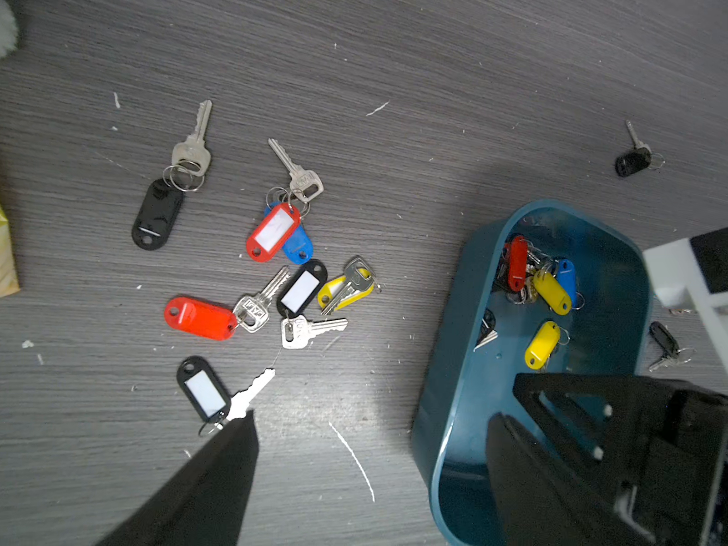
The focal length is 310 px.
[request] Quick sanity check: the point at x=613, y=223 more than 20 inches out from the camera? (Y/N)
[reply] N
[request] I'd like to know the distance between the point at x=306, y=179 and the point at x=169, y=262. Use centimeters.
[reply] approx. 11.4 centimeters
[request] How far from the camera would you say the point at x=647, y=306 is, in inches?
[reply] approx. 9.8 inches
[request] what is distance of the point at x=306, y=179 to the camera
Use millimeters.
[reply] approx. 236 millimeters
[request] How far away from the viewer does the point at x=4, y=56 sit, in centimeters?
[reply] approx. 18.8 centimeters
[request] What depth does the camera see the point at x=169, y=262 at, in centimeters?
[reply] approx. 21.8 centimeters
